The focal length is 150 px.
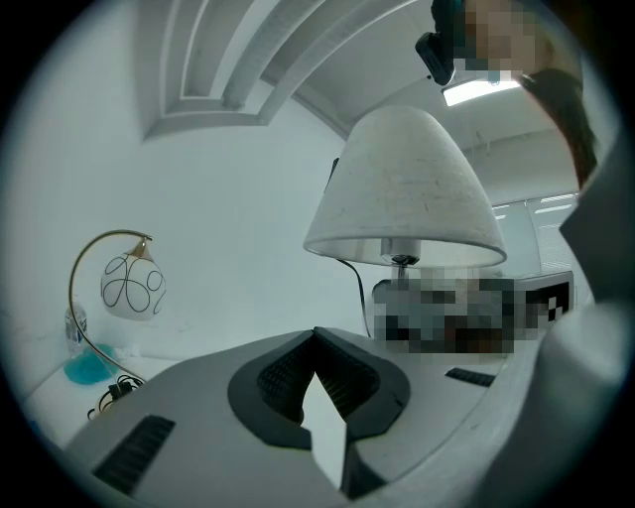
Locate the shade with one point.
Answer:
(402,190)

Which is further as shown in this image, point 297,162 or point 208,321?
point 297,162

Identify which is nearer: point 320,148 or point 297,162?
point 297,162

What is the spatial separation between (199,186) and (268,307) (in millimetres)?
569

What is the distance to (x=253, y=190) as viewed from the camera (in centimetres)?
61.8

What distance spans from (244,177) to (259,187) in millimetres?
81

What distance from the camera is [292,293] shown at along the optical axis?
0.688 m

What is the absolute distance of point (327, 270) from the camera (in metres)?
0.859

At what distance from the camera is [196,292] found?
435 millimetres

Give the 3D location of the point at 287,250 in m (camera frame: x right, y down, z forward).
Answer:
(-0.140, -0.019, 0.699)

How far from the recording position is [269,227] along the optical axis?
2.137 feet

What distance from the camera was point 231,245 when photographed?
0.538 metres

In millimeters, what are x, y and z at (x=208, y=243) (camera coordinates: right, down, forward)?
(-398, -40, 482)

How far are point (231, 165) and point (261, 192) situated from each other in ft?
0.613

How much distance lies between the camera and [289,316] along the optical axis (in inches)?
25.98

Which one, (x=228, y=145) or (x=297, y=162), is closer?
(x=228, y=145)

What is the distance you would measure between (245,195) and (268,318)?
21.29 inches

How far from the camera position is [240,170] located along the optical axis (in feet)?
1.911
